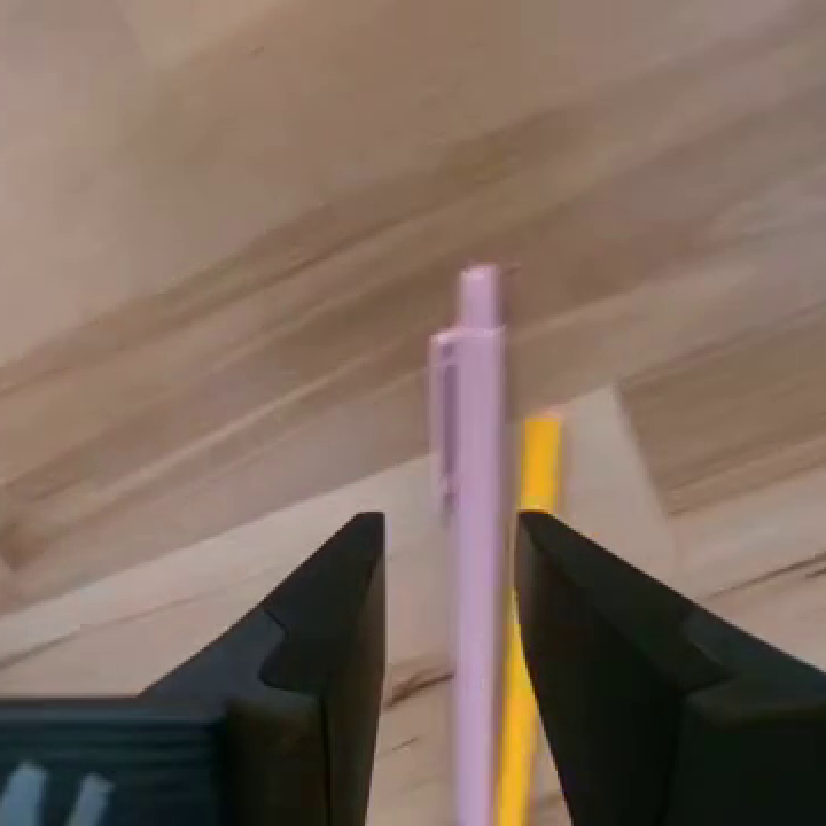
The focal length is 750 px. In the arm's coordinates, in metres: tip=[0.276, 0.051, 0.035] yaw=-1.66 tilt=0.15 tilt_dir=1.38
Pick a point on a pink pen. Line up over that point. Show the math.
Pink pen: at (466, 551)
Where the gripper would land: (471, 435)
Gap right in the picture: about -0.001 m
Gap up in the picture: about -0.026 m
Picture right, in the arm's axes = (cos(yaw), sin(yaw)) = (cos(-1.66), sin(-1.66)) = (-0.089, -0.996)
Picture up, in the arm's axes = (-sin(yaw), cos(yaw)) = (0.996, -0.089)
Move = gap right * picture right + gap up * picture up = -0.001 * (-0.089, -0.996) + (-0.026) * (0.996, -0.089) = (-0.026, 0.003) m
New position = tip + move = (0.276, 0.051) + (-0.026, 0.003) = (0.250, 0.054) m
Distance to move = sqrt((-0.026)^2 + 0.003^2) = 0.026 m
Lined up to begin with (within 0.02 m)? 0.026 >= 0.02, so no
